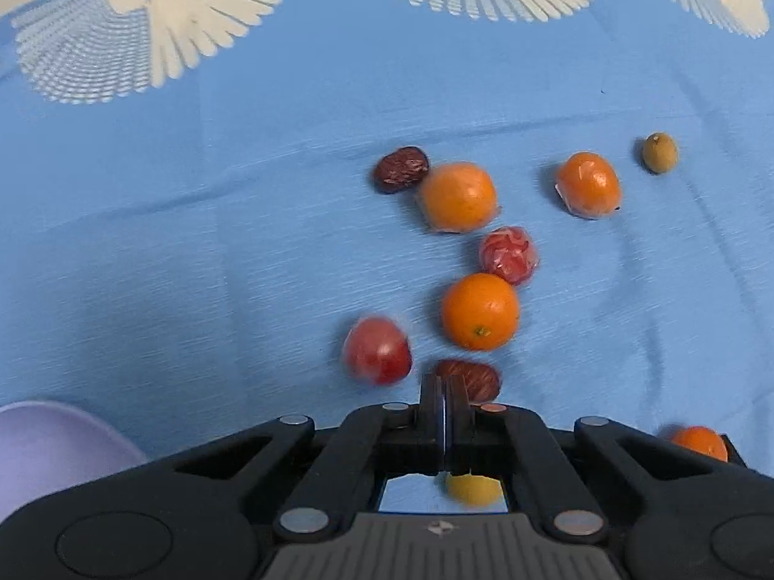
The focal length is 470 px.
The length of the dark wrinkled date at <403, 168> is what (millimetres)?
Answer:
32
